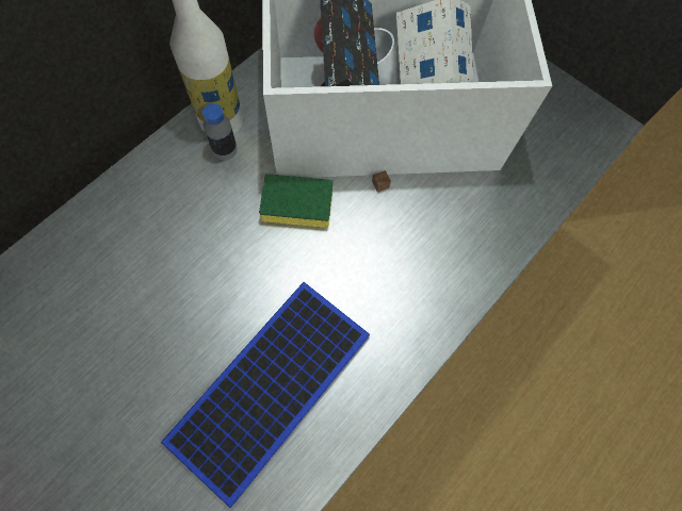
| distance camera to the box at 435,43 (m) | 0.775 |
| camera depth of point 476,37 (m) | 0.948 |
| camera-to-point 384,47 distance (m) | 0.897 |
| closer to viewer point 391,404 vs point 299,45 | point 391,404 |
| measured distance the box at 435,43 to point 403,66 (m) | 0.062 |
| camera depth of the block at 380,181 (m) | 0.859 |
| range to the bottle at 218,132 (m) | 0.818 |
